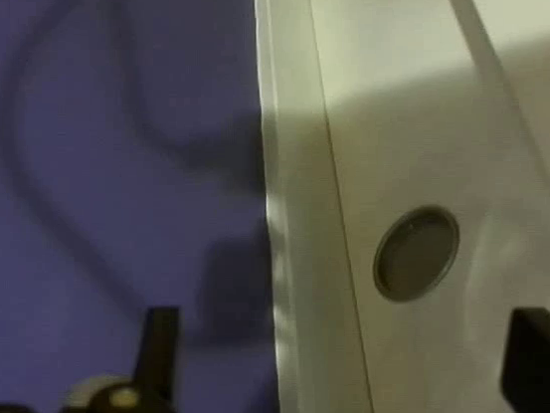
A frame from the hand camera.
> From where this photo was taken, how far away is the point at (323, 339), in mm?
418 millimetres
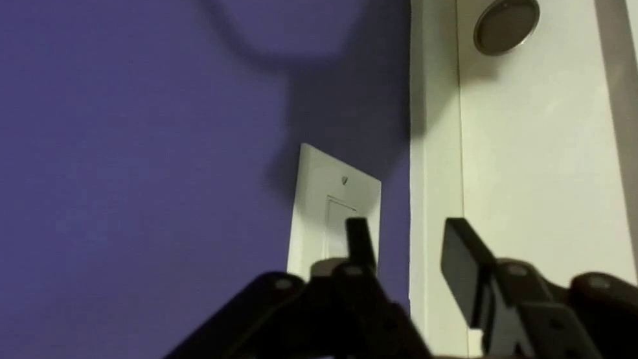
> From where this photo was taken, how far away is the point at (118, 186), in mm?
213 millimetres
